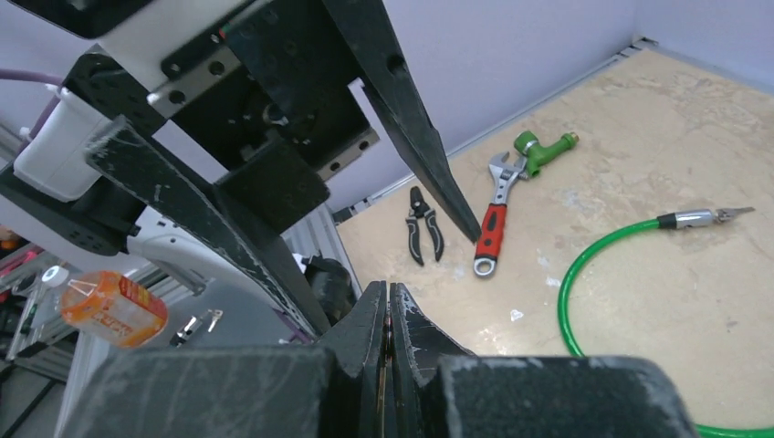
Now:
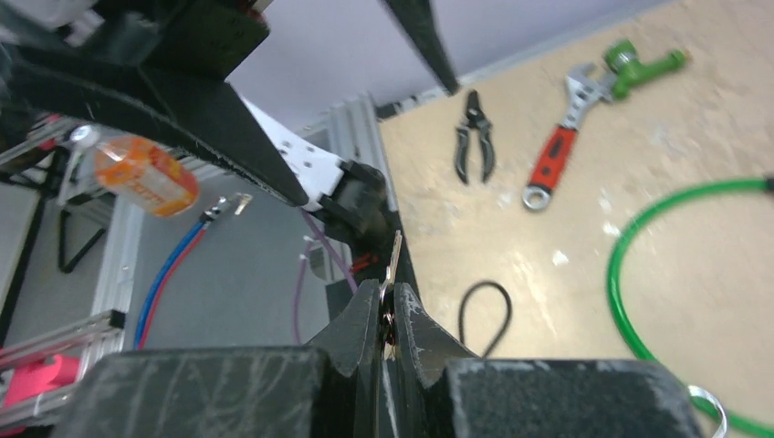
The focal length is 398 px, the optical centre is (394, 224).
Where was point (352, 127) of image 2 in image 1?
[313, 233]
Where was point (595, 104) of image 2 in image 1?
[515, 182]
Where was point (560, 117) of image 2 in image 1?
[491, 197]
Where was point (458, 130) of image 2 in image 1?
[407, 220]
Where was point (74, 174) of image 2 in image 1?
[26, 325]
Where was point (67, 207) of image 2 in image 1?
[17, 361]
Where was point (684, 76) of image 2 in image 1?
[577, 151]
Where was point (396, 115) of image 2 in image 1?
[351, 217]
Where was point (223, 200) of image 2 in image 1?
[194, 319]
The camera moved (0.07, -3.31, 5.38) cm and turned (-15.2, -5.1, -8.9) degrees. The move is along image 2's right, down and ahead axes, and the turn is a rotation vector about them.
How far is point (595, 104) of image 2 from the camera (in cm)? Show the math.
In image 1: (515, 182)
Lens distortion: small
Without the rotation = (515, 182) rotated by (15.2, 5.1, 8.9) degrees = (578, 91)
Disparity in x = 578 - 595 = -17 px
Pixels from centre = 578 - 394 = 184 px
Depth = (focal length * move right - pixels from centre * move ahead) / disparity = (398 * 0.07 - 184 * 5.38) / (-17) = (27.86 - 989.92) / (-17) = -962.06 / (-17) = 56.6 cm
